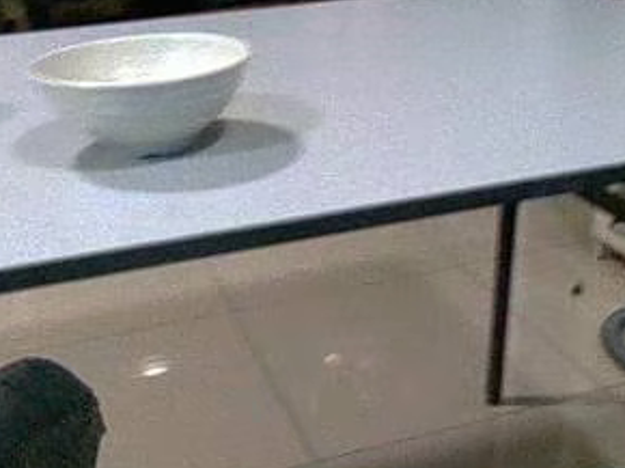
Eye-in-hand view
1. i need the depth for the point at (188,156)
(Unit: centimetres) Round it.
59
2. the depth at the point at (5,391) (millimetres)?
85
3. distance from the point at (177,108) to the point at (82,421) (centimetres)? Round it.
49
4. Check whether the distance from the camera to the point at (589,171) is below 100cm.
yes
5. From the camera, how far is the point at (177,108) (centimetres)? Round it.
57
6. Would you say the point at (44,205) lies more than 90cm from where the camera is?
no
